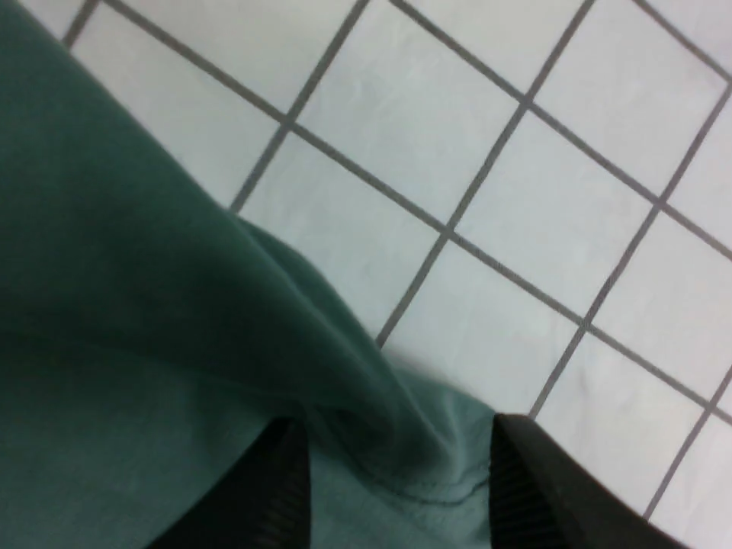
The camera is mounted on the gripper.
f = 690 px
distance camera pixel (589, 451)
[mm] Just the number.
197

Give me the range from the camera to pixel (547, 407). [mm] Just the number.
193

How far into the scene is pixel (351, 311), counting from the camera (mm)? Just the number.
177

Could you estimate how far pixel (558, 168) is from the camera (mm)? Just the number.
188

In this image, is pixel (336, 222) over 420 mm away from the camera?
Nope

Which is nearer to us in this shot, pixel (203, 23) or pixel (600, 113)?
pixel (203, 23)

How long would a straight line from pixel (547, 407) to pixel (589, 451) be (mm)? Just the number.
19

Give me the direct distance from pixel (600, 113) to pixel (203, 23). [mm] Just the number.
106

